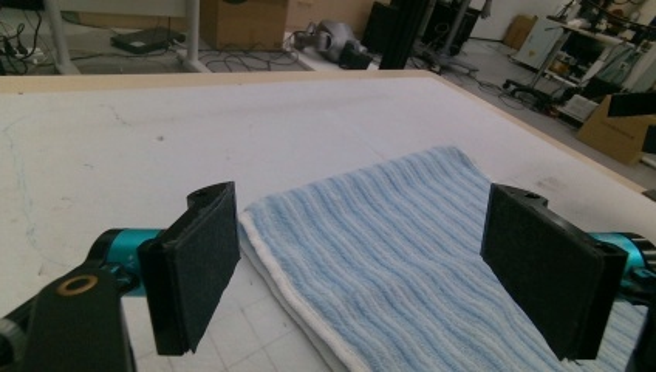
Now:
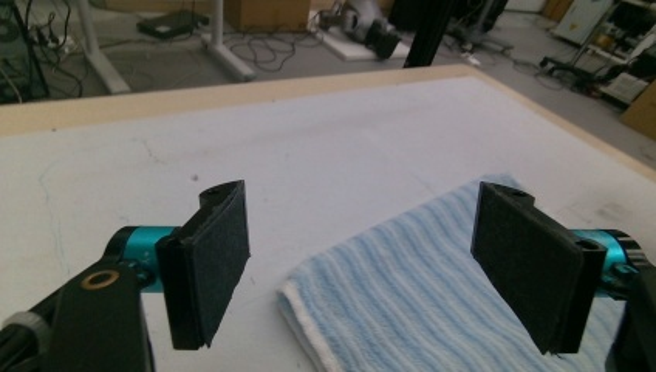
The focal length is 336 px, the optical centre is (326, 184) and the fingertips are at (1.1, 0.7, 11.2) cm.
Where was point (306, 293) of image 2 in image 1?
[260, 223]
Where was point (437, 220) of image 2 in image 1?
[387, 177]
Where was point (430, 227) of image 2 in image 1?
[380, 181]
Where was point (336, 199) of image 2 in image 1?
[294, 157]
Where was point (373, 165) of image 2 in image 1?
[331, 135]
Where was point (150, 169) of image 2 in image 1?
[117, 129]
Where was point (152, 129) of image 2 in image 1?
[120, 99]
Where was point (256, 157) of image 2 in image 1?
[220, 125]
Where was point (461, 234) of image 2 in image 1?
[410, 190]
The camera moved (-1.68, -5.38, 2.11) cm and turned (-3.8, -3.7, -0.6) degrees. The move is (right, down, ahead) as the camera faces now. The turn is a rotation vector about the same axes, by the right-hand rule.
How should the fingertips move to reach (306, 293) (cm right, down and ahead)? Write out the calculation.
In image 1: (260, 223)
Lens distortion: small
Corrected for the turn = (260, 223) rotated by (3.8, 3.7, 0.6) degrees = (282, 200)
Shift in y = 200 - 293 = -93 px
Pixels from centre = 200 - 184 = 16 px
Depth = (focal length * move down - pixels from centre * move ahead) / shift = (336 * (-5.38) - 16 * 2.11) / (-93) = (-1807.68 - 33.76) / (-93) = -1841.44 / (-93) = 19.8 cm
Right of the camera = (x - centre x) * depth / focal length = (306 - 326) * 19.8 / 336 = -1.2 cm
Down from the camera = (y - centre y) * depth / focal length = (293 - 184) * 19.8 / 336 = 6.4 cm
From the fingertips = (right, down, depth) - fingertips = (-1.2, 6.4, 19.8) - (1.1, 0.7, 11.2) = (-2.3, 5.7, 8.6) cm
Between the fingers? no
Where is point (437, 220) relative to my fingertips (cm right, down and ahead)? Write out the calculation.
In image 1: (387, 177)
Lens distortion: small
Corrected for the turn = (387, 177) rotated by (3.8, 3.7, 0.6) degrees = (410, 155)
Shift in y = 155 - 220 = -65 px
Pixels from centre = 155 - 184 = -29 px
Depth = (focal length * move down - pixels from centre * move ahead) / shift = (336 * (-5.38) - (-29) * 2.11) / (-65) = (-1807.68 - (-61.19)) / (-65) = -1746.49 / (-65) = 26.9 cm
Right of the camera = (x - centre x) * depth / focal length = (437 - 326) * 26.9 / 336 = 8.9 cm
Down from the camera = (y - centre y) * depth / focal length = (220 - 184) * 26.9 / 336 = 2.9 cm
From the fingertips = (right, down, depth) - fingertips = (8.9, 2.9, 26.9) - (1.1, 0.7, 11.2) = (7.8, 2.2, 15.7) cm
Between the fingers? no
